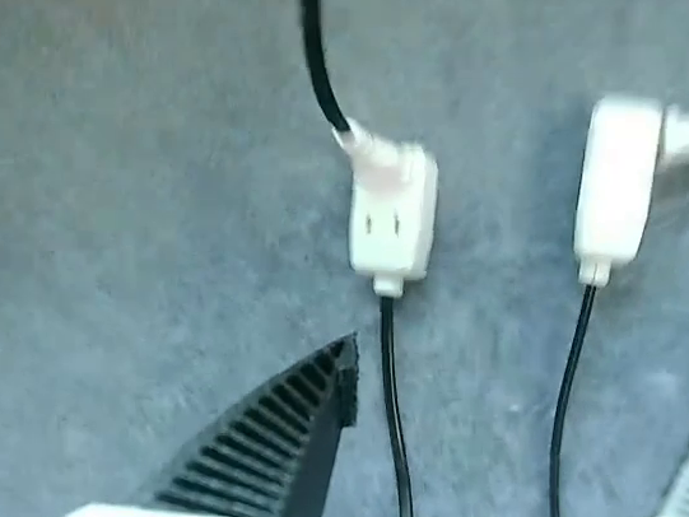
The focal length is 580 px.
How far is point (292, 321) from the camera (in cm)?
25.3
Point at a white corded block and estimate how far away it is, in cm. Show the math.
Pixel: (394, 175)
Endpoints: (385, 139), (402, 290)
Apparent size = sqrt((402 - 385)^2 + (290 - 139)^2) = 152 px
Actual size ≈ 5.8 cm
Distance from the camera = focal length * actual size / apparent size = 580 * 5.8 / 152 = 22.1 cm
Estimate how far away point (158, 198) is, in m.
0.29
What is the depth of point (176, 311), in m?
0.28
